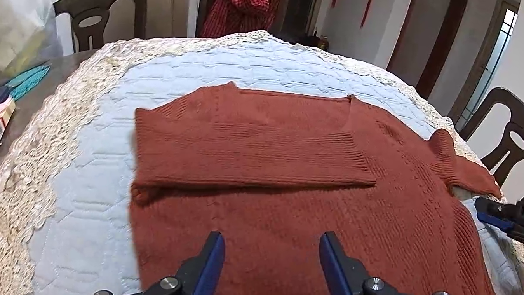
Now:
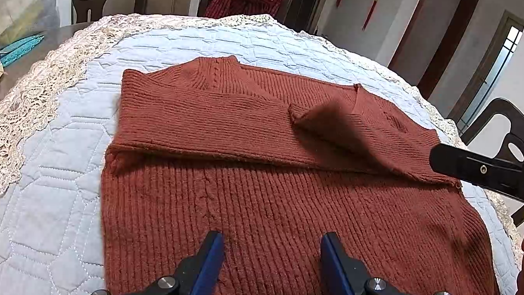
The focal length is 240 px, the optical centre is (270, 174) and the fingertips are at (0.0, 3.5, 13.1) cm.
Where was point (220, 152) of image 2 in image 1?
[227, 180]
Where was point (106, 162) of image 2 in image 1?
[132, 195]
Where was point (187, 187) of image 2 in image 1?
[201, 212]
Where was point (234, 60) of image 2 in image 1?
[234, 86]
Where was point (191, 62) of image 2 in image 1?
[195, 92]
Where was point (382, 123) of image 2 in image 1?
[374, 134]
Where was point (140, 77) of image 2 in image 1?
[150, 114]
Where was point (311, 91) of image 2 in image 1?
[306, 109]
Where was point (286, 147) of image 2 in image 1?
[283, 170]
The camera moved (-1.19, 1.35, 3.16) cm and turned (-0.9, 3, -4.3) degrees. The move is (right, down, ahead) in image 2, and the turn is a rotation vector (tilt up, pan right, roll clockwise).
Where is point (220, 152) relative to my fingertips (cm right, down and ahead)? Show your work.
Match in image 1: (227, 180)
Lens distortion: small
Without the rotation = (227, 180) rotated by (0.9, -3, 4.3) degrees = (214, 173)
Disparity in y = 173 - 152 = 21 px
Pixels from centre = 173 - 174 = -1 px
Depth = (focal length × move down - pixels from centre × move ahead) / disparity = (240 × 1.35 - (-1) × 3.16) / 21 = (324 - (-3.16)) / 21 = 327.16 / 21 = 15.6 cm
Right of the camera = (x - centre x) × depth / focal length = (220 - 270) × 15.6 / 240 = -3.2 cm
Down from the camera = (y - centre y) × depth / focal length = (152 - 174) × 15.6 / 240 = -1.4 cm
From the fingertips = (right, down, depth) - fingertips = (-3.2, -1.4, 15.6) - (0.0, 3.5, 13.1) = (-3.2, -4.9, 2.5) cm
Is that point where the fingertips would close? no
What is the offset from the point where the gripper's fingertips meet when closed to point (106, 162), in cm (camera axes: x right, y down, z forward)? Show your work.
Match in image 1: (132, 195)
Lens distortion: too large to triangulate
Estimated depth ≈ 12.9 cm
Right of the camera ≈ -10.6 cm
Down from the camera ≈ -0.8 cm
From the fingertips = (right, down, depth) - fingertips = (-10.6, -0.8, 12.9) - (0.0, 3.5, 13.1) = (-10.6, -4.3, -0.2) cm
Is that point where the fingertips would close? no
